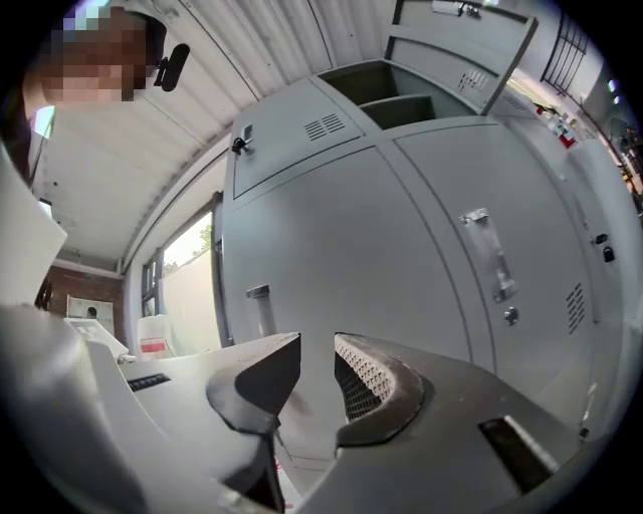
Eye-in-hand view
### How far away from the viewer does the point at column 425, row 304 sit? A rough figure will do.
135mm.

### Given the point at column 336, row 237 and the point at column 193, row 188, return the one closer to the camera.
The point at column 336, row 237.

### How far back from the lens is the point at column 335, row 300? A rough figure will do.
166mm.

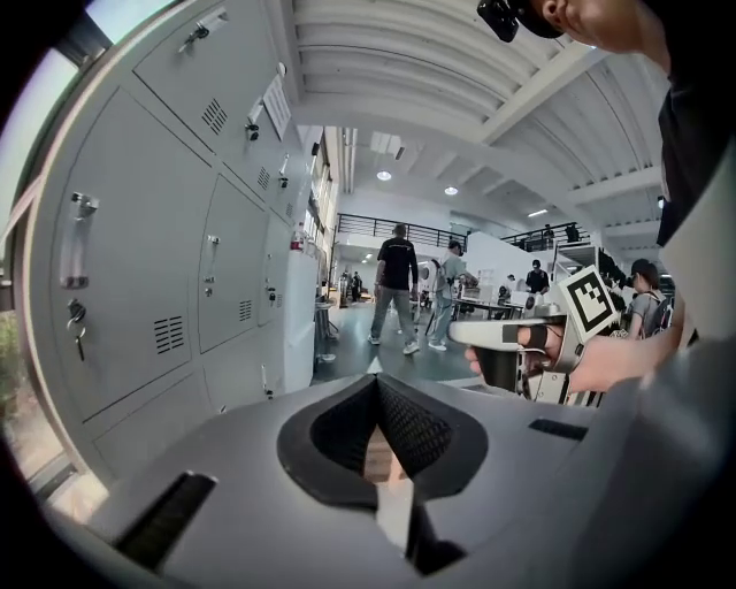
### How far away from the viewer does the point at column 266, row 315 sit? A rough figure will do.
656mm.

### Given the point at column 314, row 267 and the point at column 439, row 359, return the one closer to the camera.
The point at column 314, row 267.

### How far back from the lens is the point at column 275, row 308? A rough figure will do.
756mm.

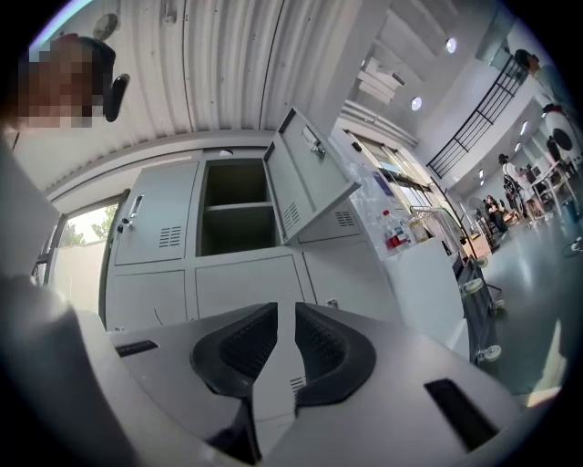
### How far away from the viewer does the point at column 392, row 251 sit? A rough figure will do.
595mm.

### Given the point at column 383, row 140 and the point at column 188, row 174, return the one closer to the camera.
The point at column 188, row 174.

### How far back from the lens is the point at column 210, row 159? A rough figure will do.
500mm.

